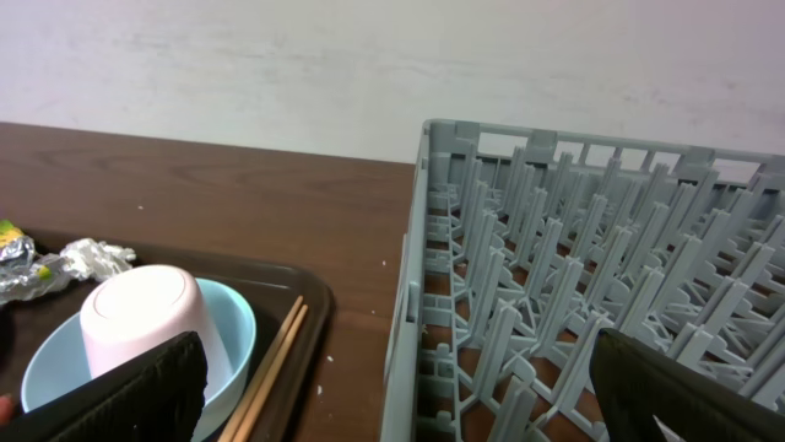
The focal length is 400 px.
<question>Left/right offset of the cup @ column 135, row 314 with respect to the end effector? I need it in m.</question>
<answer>Roughly 0.13 m left for the cup @ column 135, row 314.</answer>
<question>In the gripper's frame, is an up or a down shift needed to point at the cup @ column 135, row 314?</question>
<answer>For pointing at the cup @ column 135, row 314, the required vertical shift in the gripper's own frame is down.</answer>
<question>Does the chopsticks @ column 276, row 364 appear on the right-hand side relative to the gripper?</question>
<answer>No</answer>
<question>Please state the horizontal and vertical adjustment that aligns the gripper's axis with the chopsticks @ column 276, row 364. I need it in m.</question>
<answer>The gripper should go 0.08 m left and 0.14 m down.</answer>
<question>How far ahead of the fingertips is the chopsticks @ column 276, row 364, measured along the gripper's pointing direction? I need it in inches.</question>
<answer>Approximately 6 in.</answer>
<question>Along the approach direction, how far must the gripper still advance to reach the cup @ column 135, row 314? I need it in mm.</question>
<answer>I'd say 93 mm.</answer>
